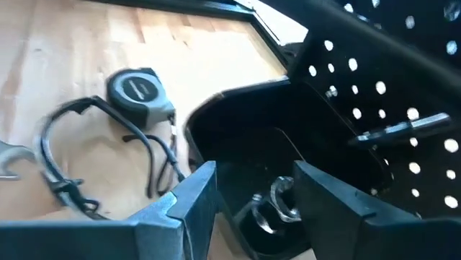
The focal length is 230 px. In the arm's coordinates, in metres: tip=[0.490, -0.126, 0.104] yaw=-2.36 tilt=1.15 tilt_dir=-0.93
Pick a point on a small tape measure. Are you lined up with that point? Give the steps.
Small tape measure: at (139, 91)
Spot straight below the gripper: (206, 247)
Offset right in the picture ≈ -0.087 m
Offset up in the picture ≈ 0.123 m
Picture right, in the arm's axes = (cos(yaw), sin(yaw)) = (cos(-2.36), sin(-2.36)) = (-0.710, -0.704)
Picture up, in the arm's axes = (-sin(yaw), cos(yaw)) = (0.704, -0.710)
Move = offset right × picture right + offset up × picture up = -0.087 × (-0.710, -0.704) + 0.123 × (0.704, -0.710) = (0.148, -0.026) m
Target = tip + move = (0.490, -0.126) + (0.148, -0.026) = (0.638, -0.152) m
Distance to move = √(0.148² + (-0.026)²) = 0.150 m
Lined up (within 0.02 m)? 0.150 ≥ 0.02, so no
